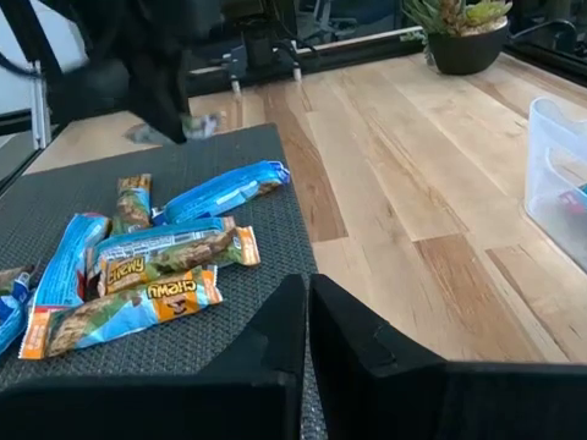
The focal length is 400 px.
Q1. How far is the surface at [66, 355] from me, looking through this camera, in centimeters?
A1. 25.1 centimeters.

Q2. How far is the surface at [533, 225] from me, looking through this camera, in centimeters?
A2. The depth is 30.4 centimeters.

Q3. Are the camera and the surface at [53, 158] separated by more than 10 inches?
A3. yes

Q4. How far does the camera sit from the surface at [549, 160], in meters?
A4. I'd estimate 0.279 meters.

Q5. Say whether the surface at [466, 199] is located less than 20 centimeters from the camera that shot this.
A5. no

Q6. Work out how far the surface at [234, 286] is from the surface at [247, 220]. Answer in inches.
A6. They're about 3.2 inches apart.

